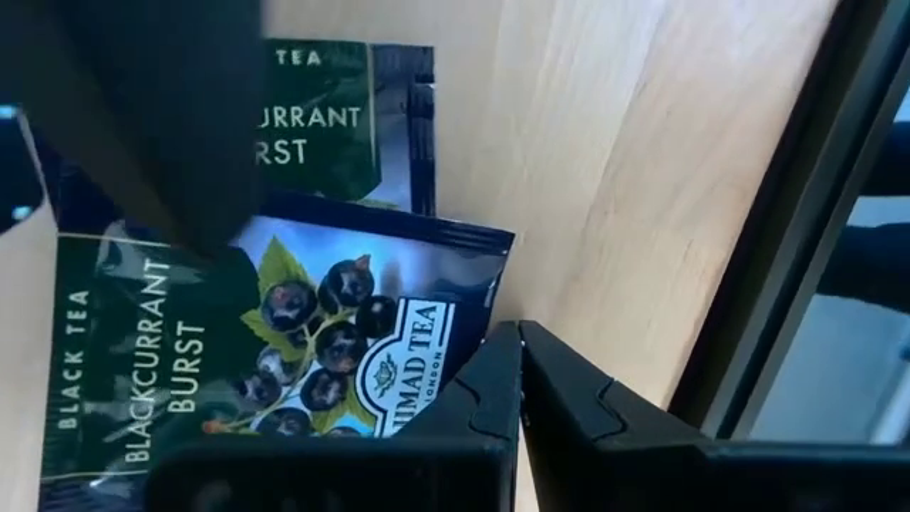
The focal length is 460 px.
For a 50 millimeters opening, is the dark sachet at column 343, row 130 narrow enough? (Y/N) Y.
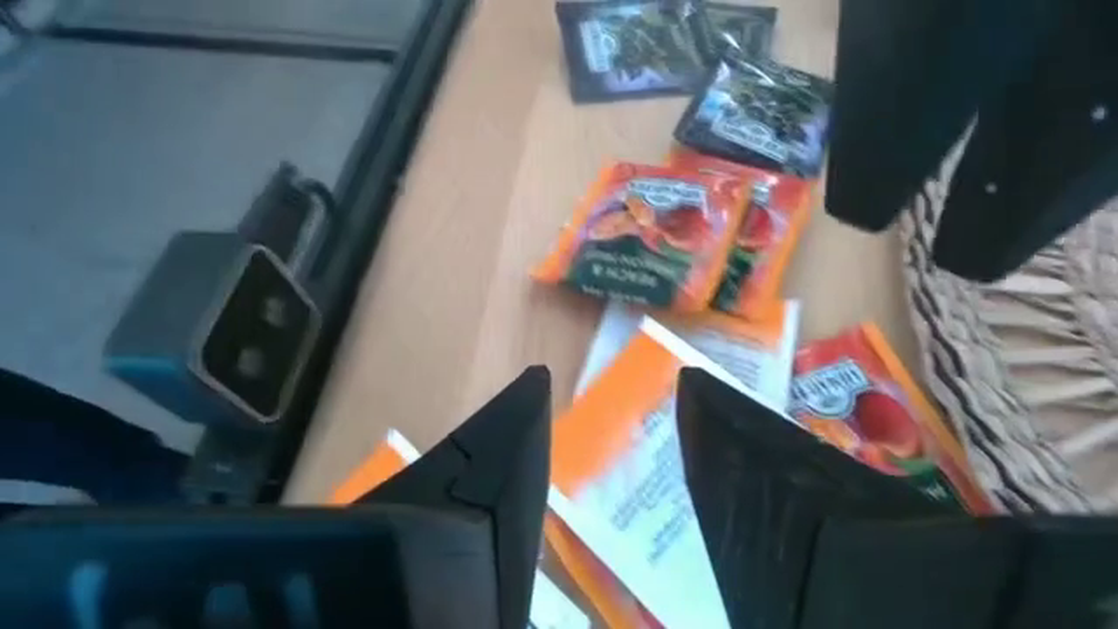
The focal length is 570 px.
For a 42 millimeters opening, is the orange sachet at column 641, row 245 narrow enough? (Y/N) N.
